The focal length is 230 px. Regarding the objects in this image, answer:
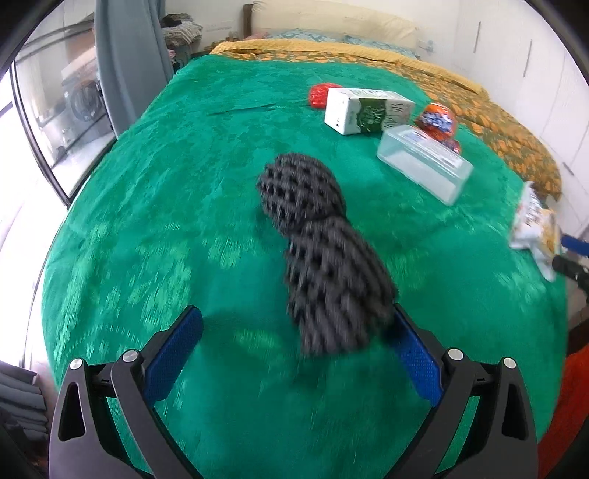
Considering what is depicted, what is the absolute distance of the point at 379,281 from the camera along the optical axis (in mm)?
84

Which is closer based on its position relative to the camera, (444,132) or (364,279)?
(364,279)

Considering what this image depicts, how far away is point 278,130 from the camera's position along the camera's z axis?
0.233m

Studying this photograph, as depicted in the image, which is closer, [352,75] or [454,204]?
[454,204]

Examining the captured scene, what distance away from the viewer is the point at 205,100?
311mm

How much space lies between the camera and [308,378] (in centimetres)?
9.6

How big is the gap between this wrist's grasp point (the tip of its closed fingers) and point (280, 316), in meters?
0.017

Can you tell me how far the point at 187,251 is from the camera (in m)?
0.136

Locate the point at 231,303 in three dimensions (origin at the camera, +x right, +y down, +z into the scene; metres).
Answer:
(-0.034, 0.031, 0.118)

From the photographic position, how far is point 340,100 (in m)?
0.202

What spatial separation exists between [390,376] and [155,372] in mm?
107

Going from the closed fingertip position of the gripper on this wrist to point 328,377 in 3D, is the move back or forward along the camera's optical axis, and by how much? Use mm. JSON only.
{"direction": "back", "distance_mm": 35}

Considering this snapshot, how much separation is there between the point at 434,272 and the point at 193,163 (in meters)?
0.225

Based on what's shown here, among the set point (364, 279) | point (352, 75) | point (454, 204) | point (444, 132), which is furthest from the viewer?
point (352, 75)

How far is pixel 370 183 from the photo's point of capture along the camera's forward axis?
0.590ft

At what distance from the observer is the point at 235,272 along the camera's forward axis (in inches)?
5.08

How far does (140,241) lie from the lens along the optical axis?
0.458ft

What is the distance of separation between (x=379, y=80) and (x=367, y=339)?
24.56 inches

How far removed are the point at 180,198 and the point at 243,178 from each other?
0.055 meters

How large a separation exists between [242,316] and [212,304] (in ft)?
0.062

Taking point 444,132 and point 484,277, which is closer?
point 484,277

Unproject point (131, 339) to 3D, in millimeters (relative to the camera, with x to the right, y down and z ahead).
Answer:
(-96, 54, 100)

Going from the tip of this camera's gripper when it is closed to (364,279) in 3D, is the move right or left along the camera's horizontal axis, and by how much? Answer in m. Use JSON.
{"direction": "right", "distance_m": 0.027}

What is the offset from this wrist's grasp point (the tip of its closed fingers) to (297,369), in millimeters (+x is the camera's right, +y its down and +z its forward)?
(2, 24, -32)

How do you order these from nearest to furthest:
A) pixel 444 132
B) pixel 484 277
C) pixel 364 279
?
pixel 364 279 < pixel 484 277 < pixel 444 132

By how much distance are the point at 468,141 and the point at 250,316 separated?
0.446 meters

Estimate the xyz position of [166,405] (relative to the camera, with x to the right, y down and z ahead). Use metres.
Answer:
(-0.065, 0.081, 0.081)
